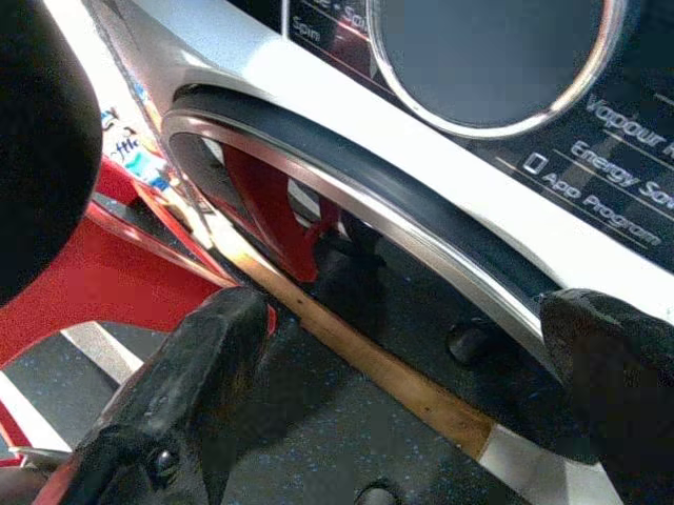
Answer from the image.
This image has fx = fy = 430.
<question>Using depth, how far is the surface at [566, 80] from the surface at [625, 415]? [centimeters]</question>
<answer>8.9</answer>
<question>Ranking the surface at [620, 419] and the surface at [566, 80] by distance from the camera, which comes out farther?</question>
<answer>surface at [566, 80]</answer>
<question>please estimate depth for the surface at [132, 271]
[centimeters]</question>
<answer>33.7</answer>
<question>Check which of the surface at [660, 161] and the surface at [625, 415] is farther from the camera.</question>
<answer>surface at [660, 161]</answer>
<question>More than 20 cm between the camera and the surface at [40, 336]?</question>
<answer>Yes</answer>
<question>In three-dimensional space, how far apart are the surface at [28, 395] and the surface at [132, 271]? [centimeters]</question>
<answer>55.6</answer>
